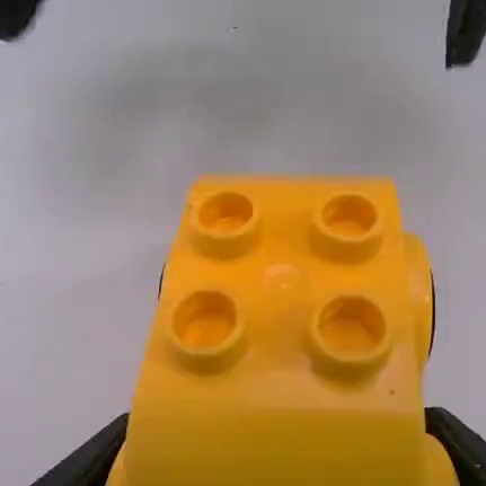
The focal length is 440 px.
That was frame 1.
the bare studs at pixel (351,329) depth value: 7.0 cm
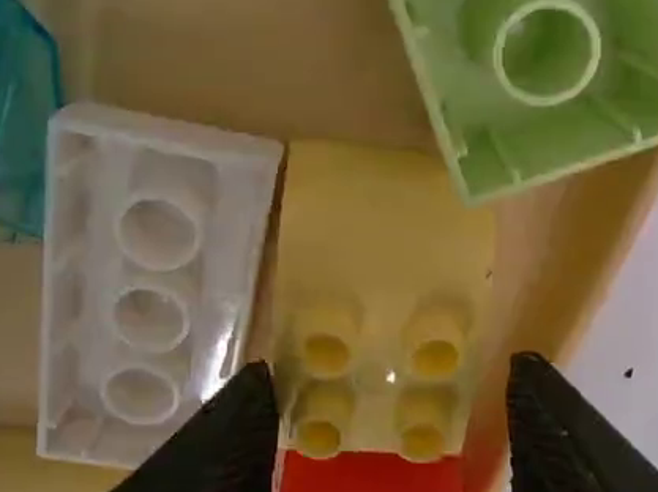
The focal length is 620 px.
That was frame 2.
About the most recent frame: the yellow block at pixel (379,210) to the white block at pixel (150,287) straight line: 4.1 cm
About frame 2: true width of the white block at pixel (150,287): 3.3 cm
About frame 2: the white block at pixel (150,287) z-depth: 9.8 cm
